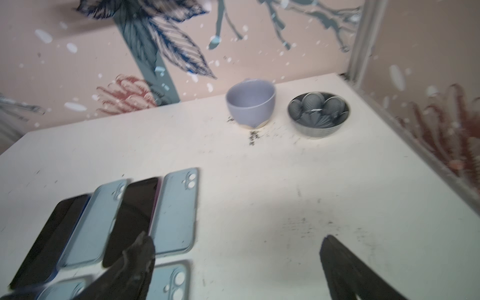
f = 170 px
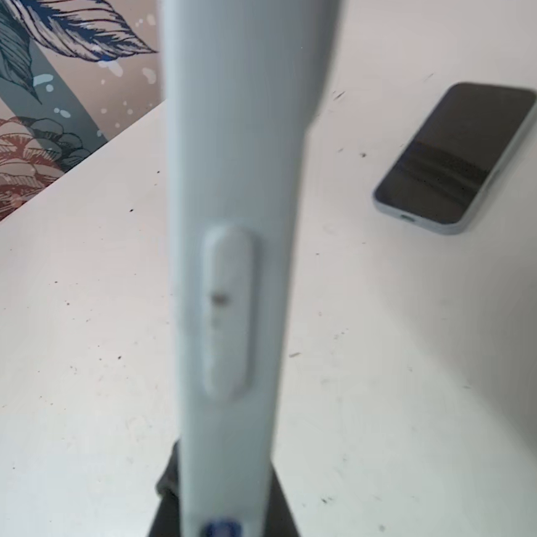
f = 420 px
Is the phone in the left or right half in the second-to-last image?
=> left
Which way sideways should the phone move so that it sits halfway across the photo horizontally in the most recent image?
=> left
